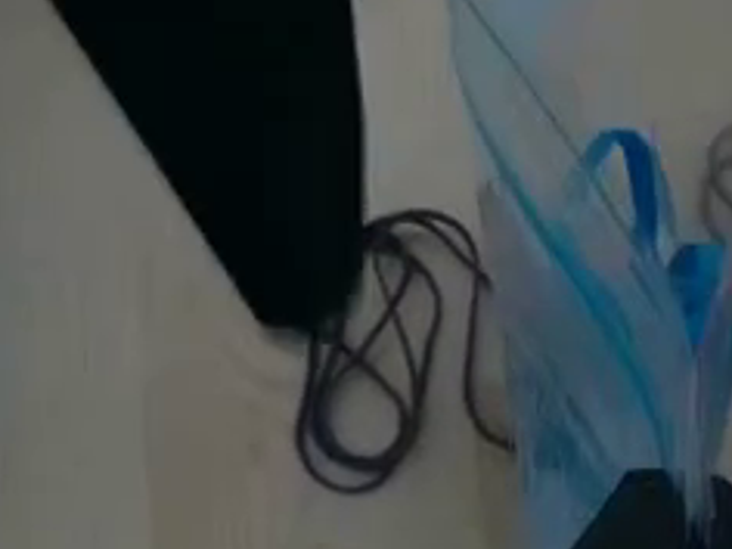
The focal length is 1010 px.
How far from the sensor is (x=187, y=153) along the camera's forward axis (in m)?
0.08

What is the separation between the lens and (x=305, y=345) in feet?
0.93

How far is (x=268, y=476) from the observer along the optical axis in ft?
0.89

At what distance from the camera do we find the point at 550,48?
11.84 inches

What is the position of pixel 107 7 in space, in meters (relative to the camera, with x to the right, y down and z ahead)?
(-0.017, -0.018, 0.076)

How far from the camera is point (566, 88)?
0.30 m

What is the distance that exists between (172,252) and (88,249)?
0.02 metres

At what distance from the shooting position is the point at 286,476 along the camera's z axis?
272 millimetres

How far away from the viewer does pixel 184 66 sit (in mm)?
76

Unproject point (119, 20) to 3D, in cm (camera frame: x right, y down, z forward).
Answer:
(-1.6, -1.7, 7.6)

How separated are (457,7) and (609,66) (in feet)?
0.16

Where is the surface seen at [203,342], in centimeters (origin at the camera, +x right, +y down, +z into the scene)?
(-4.2, 1.9, 28.8)

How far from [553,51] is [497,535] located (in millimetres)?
143

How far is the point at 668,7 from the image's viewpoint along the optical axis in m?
0.30

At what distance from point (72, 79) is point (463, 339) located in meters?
0.14

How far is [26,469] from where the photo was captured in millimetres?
284

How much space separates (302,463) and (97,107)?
0.12 metres

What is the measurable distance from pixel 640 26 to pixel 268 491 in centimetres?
17.2
